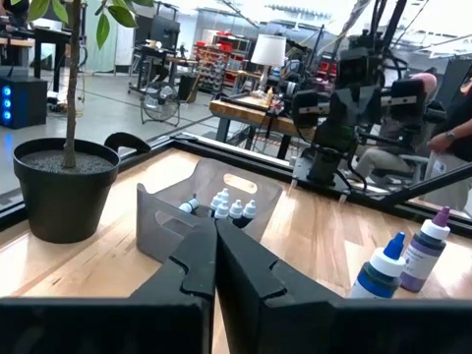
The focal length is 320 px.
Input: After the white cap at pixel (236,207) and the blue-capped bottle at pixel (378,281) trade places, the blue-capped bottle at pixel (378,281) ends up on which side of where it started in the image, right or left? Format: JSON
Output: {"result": "left"}
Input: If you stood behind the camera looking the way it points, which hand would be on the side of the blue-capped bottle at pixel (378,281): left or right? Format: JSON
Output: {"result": "right"}
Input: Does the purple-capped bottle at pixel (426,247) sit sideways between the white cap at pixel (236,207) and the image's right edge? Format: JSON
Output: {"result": "yes"}
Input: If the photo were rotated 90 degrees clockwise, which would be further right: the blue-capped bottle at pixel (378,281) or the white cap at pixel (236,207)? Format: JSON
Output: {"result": "the white cap"}
